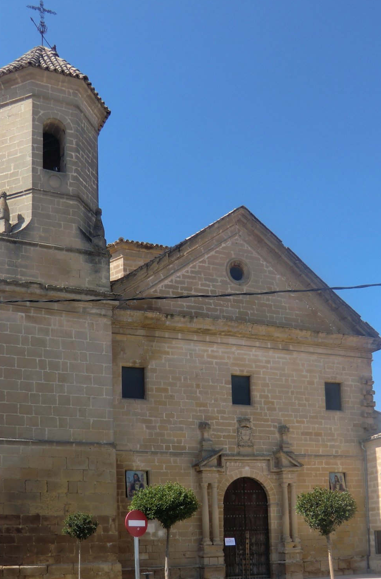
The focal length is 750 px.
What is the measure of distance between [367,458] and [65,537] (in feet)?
35.4

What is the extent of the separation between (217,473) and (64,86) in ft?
39.5

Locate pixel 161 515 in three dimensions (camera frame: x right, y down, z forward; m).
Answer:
(-0.58, 4.56, 15.09)

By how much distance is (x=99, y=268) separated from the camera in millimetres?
20887

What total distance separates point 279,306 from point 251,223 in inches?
114

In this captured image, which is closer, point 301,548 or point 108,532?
point 108,532

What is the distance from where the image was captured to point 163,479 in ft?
69.0

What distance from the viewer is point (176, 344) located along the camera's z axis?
880 inches

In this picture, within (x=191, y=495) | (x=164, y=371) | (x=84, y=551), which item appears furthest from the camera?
(x=164, y=371)

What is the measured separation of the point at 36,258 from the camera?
20.0 meters

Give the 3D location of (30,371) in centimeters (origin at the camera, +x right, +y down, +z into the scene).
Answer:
(-407, 210, 1899)

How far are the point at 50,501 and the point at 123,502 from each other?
246 cm

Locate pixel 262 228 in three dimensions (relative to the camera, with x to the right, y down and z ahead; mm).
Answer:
(2384, -2015, 25056)

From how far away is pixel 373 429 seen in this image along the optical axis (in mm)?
24950

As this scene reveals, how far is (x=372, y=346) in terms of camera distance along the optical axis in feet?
85.0

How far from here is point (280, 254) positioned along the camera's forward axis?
2515 cm

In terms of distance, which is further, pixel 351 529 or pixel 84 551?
pixel 351 529

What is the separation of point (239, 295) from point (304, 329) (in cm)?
252

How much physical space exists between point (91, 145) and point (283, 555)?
13.5 meters

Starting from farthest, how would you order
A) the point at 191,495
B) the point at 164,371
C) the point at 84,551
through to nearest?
the point at 164,371 → the point at 84,551 → the point at 191,495

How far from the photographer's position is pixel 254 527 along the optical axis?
2242cm

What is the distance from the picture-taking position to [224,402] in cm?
2269
